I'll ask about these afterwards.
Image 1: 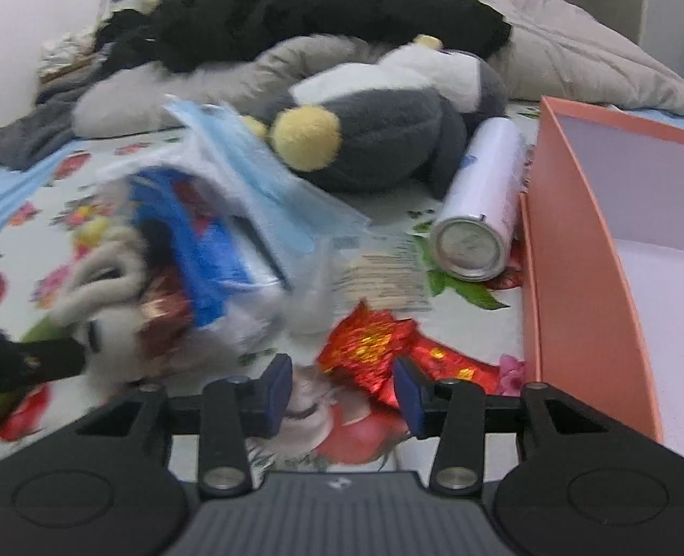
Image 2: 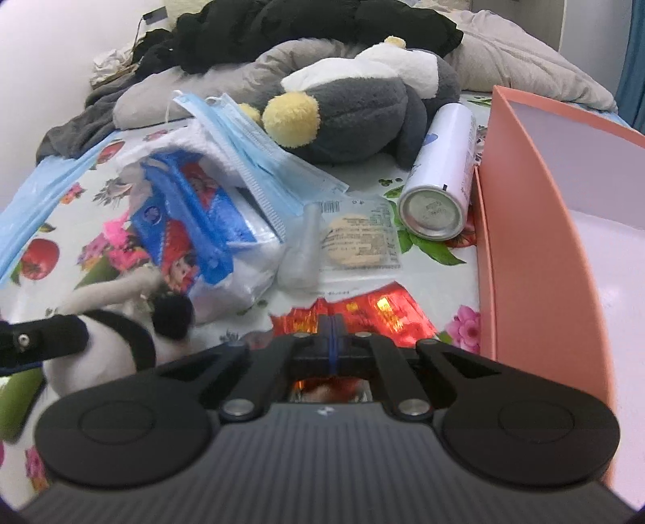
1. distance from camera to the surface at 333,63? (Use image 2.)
Roughly 27.5 centimeters
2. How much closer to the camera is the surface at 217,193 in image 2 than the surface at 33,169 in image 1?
28.7 centimeters
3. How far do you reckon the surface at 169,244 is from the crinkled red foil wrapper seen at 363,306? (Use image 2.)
Roughly 17.4 centimeters
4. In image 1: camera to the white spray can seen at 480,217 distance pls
Roughly 24.8 centimeters
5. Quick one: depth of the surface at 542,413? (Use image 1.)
Roughly 7.4 centimeters
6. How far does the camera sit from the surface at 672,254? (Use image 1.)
Roughly 27.2 centimeters
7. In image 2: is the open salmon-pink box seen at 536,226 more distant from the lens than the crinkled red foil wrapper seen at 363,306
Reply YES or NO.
NO
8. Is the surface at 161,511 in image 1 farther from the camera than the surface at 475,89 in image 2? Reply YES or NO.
NO
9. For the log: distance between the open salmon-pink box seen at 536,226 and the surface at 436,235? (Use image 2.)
Roughly 12.2 centimeters
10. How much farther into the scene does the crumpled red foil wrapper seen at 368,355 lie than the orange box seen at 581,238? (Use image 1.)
Roughly 6.8 centimeters
